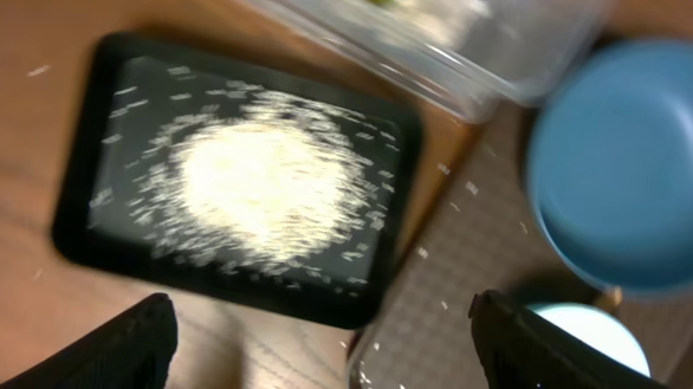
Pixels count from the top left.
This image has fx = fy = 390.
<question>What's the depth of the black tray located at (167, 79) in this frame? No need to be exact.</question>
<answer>33 centimeters</answer>
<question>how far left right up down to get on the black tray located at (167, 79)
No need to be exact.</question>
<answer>13 centimeters left, 0 centimeters up</answer>
